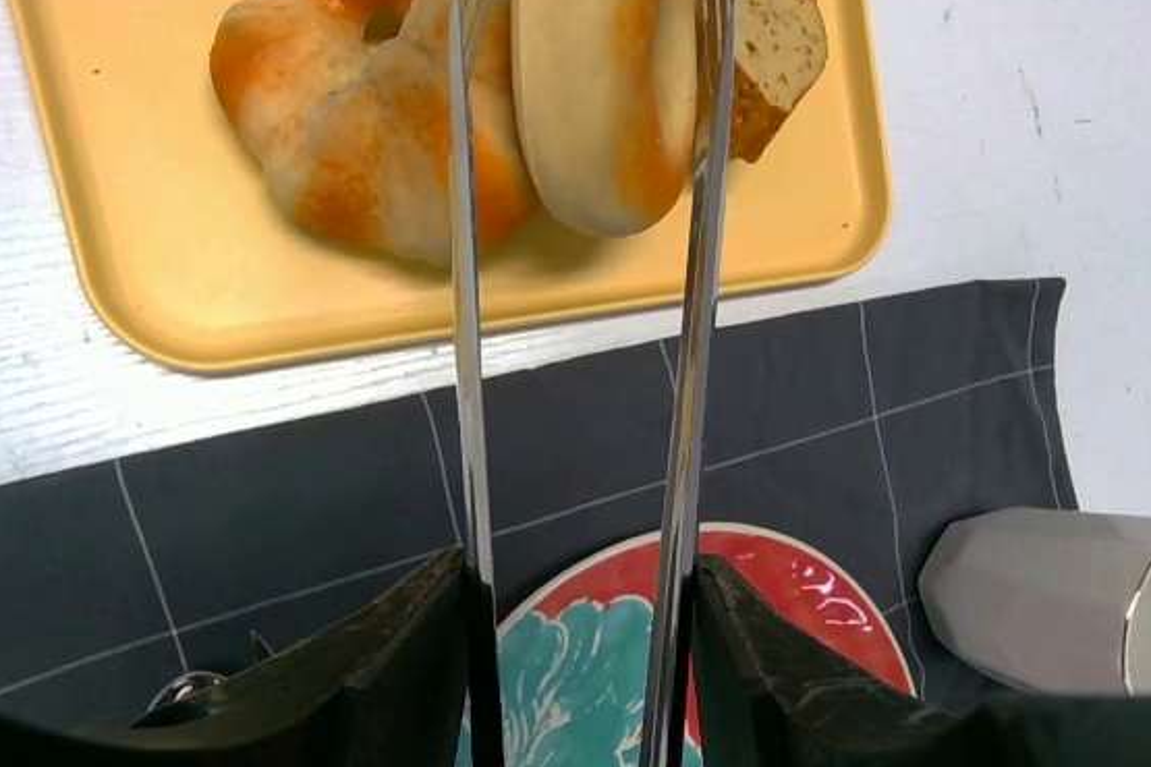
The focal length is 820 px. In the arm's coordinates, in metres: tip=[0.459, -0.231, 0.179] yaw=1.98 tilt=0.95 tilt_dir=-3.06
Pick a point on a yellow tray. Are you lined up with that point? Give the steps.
Yellow tray: at (150, 243)
Going straight down, the gripper lands at: (424, 522)
Gap right in the picture ≈ -0.087 m
Gap up in the picture ≈ 0.091 m
Picture right, in the arm's axes = (cos(yaw), sin(yaw)) = (cos(1.98), sin(1.98)) = (-0.398, 0.917)
Picture up, in the arm's axes = (-sin(yaw), cos(yaw)) = (-0.917, -0.398)
Move = gap right × picture right + gap up × picture up = -0.087 × (-0.398, 0.917) + 0.091 × (-0.917, -0.398) = (-0.049, -0.116) m
New position = tip + move = (0.459, -0.231) + (-0.049, -0.116) = (0.410, -0.347) m
Distance to move = √((-0.049)² + (-0.116)²) = 0.126 m
Lined up (within 0.02 m)? 0.126 ≥ 0.02, so no
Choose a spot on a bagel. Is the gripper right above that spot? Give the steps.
Bagel: at (602, 98)
Going straight down, the gripper lands at: (424, 522)
Gap right in the picture ≈ 0.028 m
Gap up in the picture ≈ 0.115 m
Picture right, in the arm's axes = (cos(yaw), sin(yaw)) = (cos(1.98), sin(1.98)) = (-0.398, 0.917)
Picture up, in the arm's axes = (-sin(yaw), cos(yaw)) = (-0.917, -0.398)
Move = gap right × picture right + gap up × picture up = 0.028 × (-0.398, 0.917) + 0.115 × (-0.917, -0.398) = (-0.117, -0.020) m
New position = tip + move = (0.459, -0.231) + (-0.117, -0.020) = (0.342, -0.251) m
Distance to move = √((-0.117)² + (-0.020)²) = 0.119 m
Lined up (within 0.02 m)? 0.119 ≥ 0.02, so no
